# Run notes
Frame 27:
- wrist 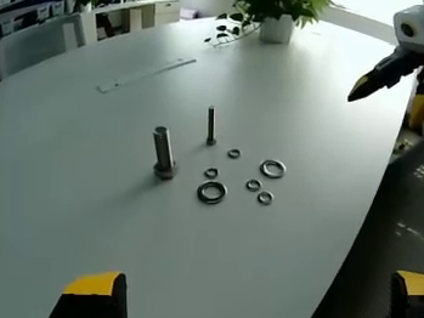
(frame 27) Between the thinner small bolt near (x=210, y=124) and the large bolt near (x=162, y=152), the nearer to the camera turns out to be the large bolt.
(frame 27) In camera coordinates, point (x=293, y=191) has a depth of 32 centimetres.
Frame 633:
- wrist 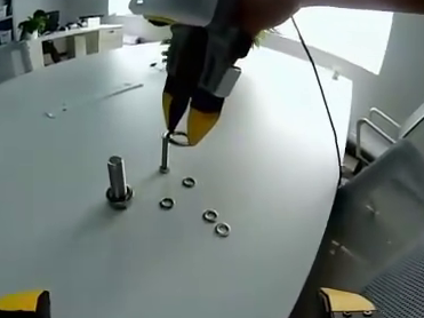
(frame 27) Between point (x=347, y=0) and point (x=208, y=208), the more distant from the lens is point (x=347, y=0).
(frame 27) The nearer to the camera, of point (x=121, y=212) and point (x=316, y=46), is point (x=121, y=212).
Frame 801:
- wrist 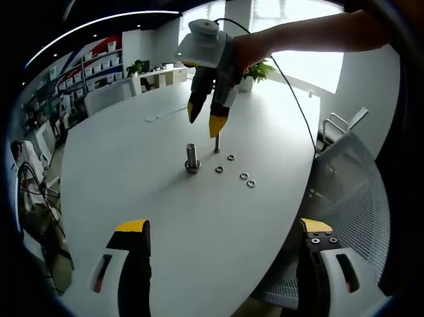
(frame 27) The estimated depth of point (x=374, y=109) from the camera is 53 centimetres.
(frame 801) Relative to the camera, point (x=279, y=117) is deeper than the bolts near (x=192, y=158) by 32 centimetres.
